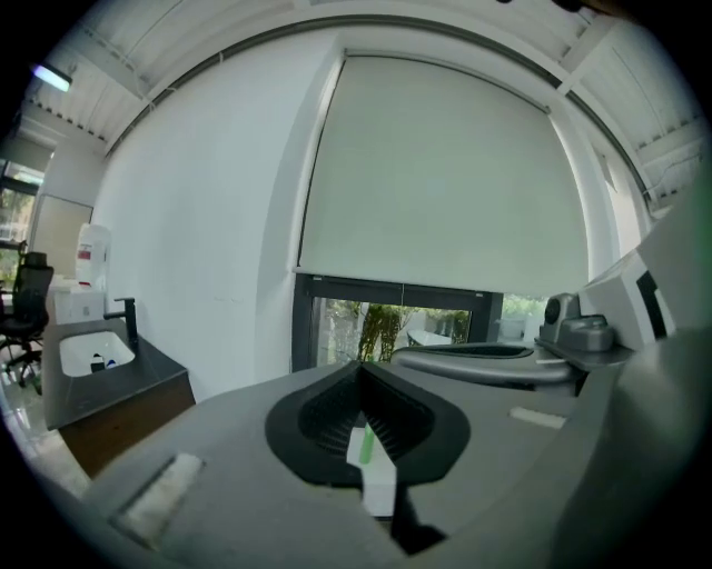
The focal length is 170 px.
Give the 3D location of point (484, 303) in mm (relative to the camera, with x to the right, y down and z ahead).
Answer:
(520, 91, 589)

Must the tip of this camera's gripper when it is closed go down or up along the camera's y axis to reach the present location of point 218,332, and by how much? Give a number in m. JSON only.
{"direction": "down", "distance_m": 0.088}

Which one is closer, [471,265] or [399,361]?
[399,361]

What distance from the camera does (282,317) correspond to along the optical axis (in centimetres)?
51.3

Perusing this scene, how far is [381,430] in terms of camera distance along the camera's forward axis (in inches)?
3.27

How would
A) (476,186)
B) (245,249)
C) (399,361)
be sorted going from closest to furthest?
(399,361), (245,249), (476,186)

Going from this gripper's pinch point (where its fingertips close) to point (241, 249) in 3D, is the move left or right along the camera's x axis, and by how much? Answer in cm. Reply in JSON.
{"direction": "left", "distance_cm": 30.0}

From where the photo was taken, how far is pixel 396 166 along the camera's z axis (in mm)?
526

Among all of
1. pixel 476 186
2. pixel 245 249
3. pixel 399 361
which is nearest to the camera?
pixel 399 361

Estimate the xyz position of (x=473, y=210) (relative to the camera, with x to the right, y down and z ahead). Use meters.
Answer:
(0.419, -0.259, 0.510)

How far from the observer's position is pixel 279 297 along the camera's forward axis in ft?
1.609

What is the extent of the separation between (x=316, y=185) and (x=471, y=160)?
0.616 m

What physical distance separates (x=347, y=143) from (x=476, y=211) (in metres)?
0.546

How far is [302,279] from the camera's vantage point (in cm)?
60.0

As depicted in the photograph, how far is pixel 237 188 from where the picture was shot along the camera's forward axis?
0.377 metres

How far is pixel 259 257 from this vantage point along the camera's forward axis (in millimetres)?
369

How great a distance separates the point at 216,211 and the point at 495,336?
1076mm

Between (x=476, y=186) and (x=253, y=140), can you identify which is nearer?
(x=253, y=140)

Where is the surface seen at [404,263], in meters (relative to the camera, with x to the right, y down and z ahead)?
(0.152, -0.058, 0.528)

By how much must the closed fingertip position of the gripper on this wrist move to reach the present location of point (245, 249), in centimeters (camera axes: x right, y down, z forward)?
(-28.9, -13.5, 26.2)

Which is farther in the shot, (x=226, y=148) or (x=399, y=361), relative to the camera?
(x=226, y=148)

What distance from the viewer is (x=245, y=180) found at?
37.6 cm

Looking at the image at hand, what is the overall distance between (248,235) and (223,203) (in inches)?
6.01

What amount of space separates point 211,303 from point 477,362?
55.7 centimetres

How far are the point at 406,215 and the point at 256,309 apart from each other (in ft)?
1.733

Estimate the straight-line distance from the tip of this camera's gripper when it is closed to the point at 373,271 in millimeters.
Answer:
435

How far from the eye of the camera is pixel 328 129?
542 millimetres
